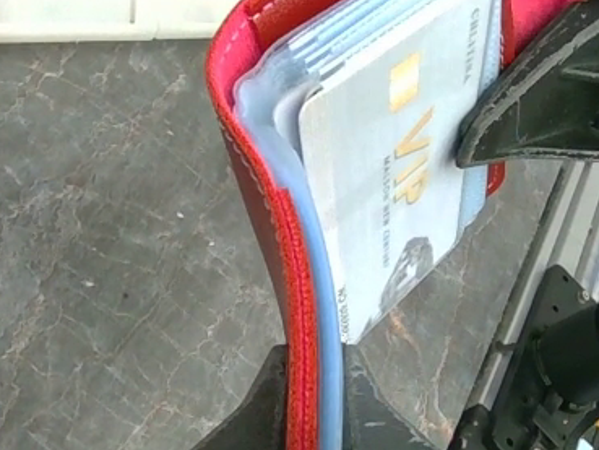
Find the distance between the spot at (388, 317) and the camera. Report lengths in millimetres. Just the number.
454
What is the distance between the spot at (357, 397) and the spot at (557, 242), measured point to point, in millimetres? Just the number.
549
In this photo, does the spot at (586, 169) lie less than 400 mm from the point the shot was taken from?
No.
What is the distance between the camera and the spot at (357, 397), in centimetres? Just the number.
10.6
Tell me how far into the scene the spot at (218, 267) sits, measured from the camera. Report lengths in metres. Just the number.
0.402
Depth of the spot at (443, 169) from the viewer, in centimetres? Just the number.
17.3
